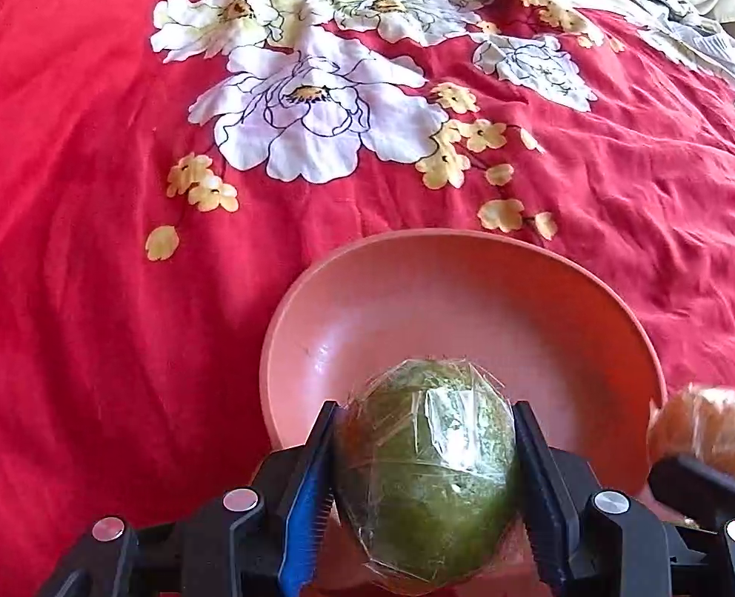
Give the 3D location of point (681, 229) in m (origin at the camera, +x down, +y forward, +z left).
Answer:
(-0.044, 0.230, -0.191)

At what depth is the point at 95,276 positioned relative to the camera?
0.17 metres

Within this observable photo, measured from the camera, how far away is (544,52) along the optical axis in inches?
12.34

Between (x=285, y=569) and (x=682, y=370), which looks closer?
(x=285, y=569)

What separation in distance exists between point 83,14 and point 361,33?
0.681ft

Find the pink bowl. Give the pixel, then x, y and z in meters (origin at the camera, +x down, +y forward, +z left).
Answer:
(459, 306), at (0.003, 0.184, -0.038)

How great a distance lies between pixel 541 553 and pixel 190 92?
288 millimetres

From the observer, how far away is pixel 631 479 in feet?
0.47

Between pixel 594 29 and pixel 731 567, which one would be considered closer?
pixel 731 567

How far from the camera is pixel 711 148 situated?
27.3cm

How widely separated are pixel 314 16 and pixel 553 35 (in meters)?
0.21

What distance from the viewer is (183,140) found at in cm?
22.0

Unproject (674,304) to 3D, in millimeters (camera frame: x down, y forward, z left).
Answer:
(3, 203, -162)

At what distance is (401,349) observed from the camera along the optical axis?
174mm

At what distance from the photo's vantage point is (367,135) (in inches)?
9.26

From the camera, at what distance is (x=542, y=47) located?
0.31 m

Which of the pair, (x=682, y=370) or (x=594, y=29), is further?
(x=594, y=29)

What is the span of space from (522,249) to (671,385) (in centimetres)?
9.7

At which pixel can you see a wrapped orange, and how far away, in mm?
(706, 432), 97 mm

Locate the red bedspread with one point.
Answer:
(17, 277)
